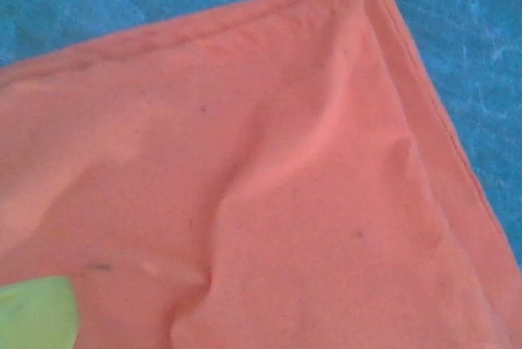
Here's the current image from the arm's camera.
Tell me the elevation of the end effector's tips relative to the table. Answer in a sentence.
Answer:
The fingertips are 20.4 cm off the table.
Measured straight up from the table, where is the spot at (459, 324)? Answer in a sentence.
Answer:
Relative to the table, the height of the spot at (459, 324) is 0.0 cm.
